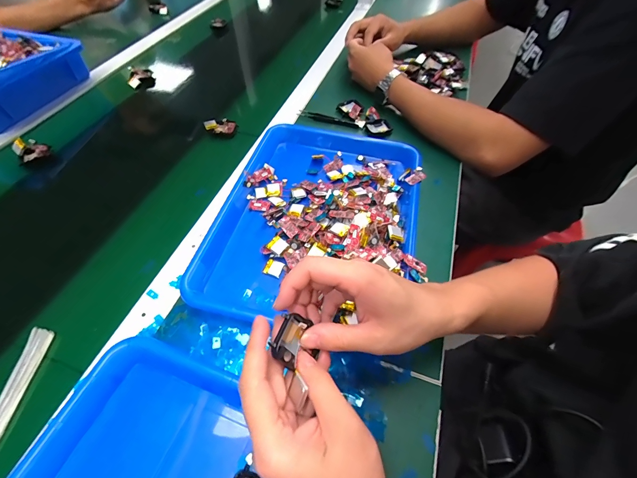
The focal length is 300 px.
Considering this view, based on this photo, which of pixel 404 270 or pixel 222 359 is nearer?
pixel 222 359

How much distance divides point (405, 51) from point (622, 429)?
2.456 feet

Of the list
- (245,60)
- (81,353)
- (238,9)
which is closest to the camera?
(81,353)

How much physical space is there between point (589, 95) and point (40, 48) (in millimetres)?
910

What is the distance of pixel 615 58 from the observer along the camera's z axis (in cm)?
36.5

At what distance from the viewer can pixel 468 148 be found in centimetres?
48.3

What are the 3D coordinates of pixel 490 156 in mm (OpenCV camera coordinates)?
(264, -125, 464)

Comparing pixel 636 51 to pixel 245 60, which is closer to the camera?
pixel 636 51

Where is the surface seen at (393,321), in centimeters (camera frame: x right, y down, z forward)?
(5.7, 6.2, 22.9)

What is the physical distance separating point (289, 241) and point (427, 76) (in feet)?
1.637

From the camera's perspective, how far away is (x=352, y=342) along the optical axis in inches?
9.09

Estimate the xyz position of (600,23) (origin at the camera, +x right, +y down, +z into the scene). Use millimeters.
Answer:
(346, -264, 373)

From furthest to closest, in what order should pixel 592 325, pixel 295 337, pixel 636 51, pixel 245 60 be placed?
pixel 245 60 → pixel 636 51 → pixel 592 325 → pixel 295 337

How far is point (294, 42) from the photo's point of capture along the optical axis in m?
1.035

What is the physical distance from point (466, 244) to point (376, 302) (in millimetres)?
621

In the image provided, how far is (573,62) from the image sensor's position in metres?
0.386

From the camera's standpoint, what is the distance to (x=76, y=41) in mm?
576

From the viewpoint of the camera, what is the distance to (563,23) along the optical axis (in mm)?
463

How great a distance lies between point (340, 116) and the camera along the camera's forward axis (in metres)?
0.556

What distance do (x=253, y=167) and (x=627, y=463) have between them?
48.6cm

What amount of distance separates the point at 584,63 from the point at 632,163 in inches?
12.21

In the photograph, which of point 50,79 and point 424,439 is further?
point 50,79

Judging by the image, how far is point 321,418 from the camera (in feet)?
0.649
